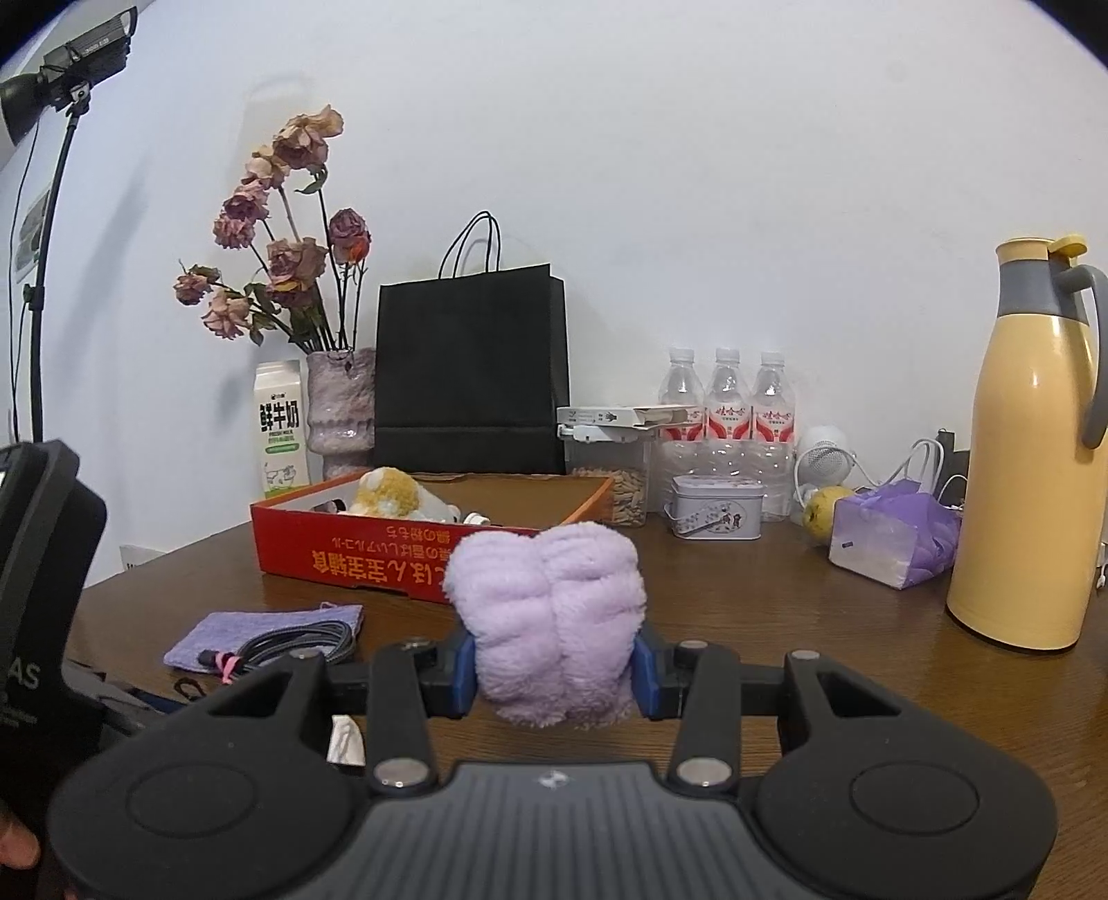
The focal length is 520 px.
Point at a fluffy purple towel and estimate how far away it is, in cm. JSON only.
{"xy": [552, 607], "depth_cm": 12.3}
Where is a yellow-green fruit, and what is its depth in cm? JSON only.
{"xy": [821, 507], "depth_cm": 50.8}
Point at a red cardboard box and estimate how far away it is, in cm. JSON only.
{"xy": [309, 542], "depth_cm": 43.5}
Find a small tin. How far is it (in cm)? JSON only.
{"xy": [713, 507], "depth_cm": 56.7}
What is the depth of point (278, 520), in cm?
44.1
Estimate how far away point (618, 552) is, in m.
0.134
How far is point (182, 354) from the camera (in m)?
0.859
